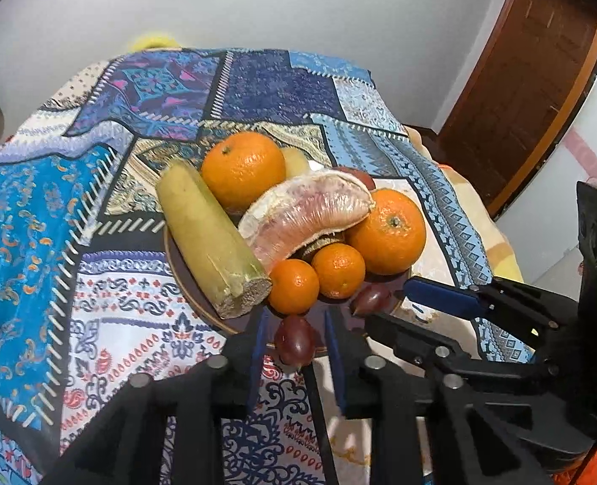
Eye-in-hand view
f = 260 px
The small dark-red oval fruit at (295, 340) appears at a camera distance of 5.0 inches.
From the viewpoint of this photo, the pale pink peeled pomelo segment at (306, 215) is 6.5 inches away.
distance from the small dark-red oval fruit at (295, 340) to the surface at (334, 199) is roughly 3.5 inches
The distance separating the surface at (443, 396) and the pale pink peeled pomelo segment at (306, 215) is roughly 5.1 inches.
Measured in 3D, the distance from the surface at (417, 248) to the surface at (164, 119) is 12.3 inches.
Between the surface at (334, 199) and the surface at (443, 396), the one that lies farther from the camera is the surface at (334, 199).
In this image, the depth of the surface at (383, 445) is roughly 1.7 inches.
